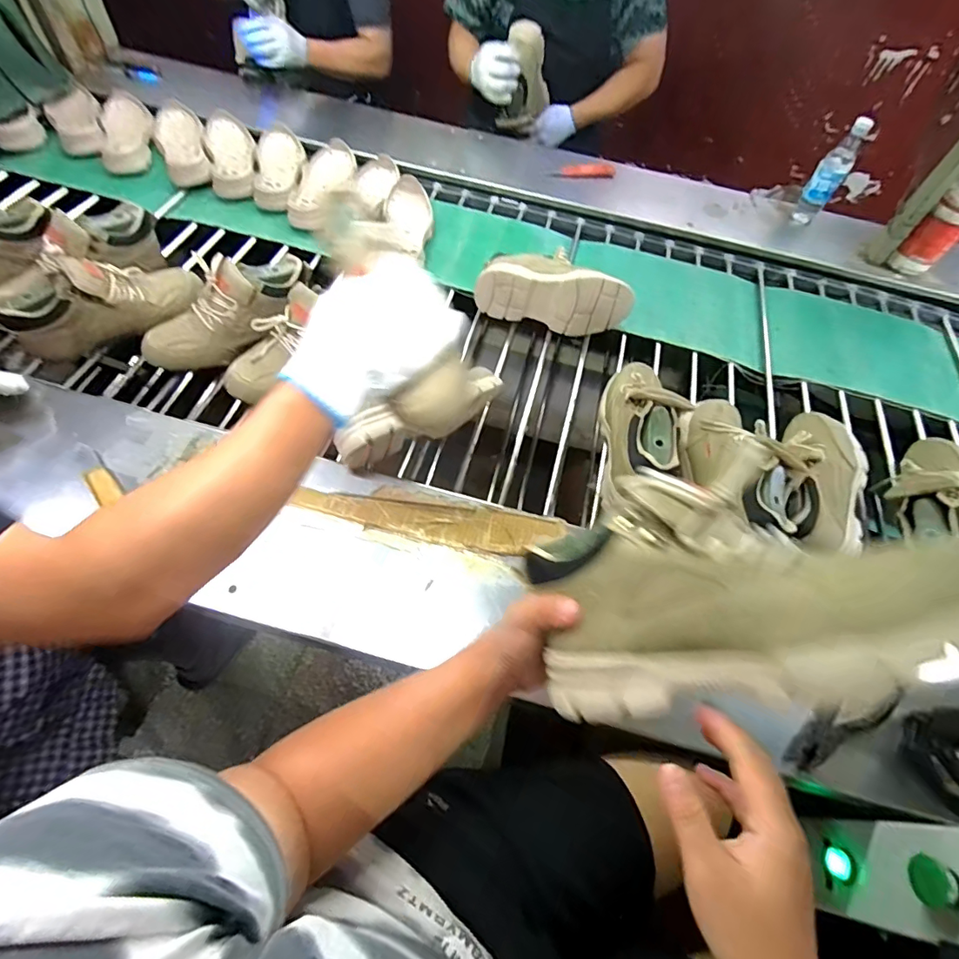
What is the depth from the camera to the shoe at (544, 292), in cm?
93.0
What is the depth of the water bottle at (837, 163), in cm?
114.0
